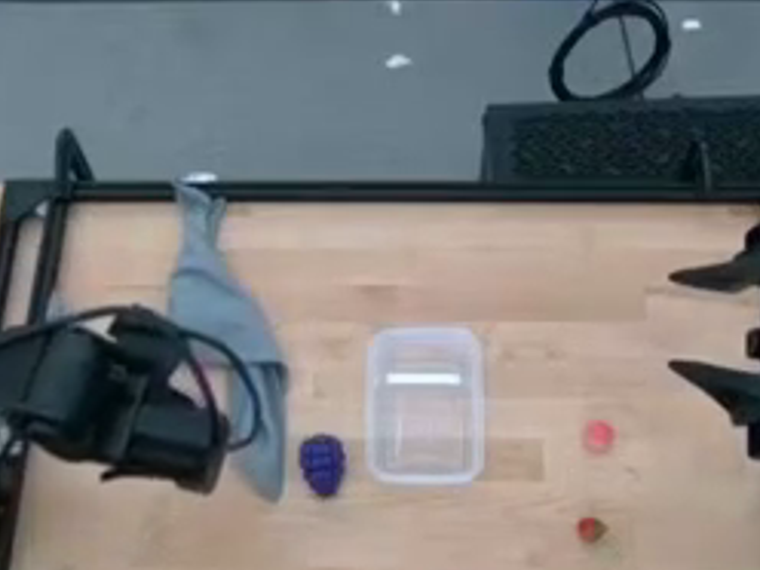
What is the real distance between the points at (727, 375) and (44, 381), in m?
0.465
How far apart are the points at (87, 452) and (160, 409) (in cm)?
7.1
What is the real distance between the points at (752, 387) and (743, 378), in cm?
0.9
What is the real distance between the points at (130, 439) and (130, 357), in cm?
5.8
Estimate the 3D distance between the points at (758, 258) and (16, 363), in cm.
52.1
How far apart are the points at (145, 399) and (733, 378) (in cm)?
41.8
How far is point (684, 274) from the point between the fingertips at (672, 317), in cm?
3.3
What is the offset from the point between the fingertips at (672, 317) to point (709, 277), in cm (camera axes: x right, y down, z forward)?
2.8, -2.9, 0.6
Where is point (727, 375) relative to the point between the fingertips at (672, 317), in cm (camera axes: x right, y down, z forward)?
3.5, 4.1, -1.4
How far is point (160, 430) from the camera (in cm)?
69.2
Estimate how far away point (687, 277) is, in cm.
70.4
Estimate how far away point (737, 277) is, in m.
0.710
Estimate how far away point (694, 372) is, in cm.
68.7
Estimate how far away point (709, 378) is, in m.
0.687
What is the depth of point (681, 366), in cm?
68.6
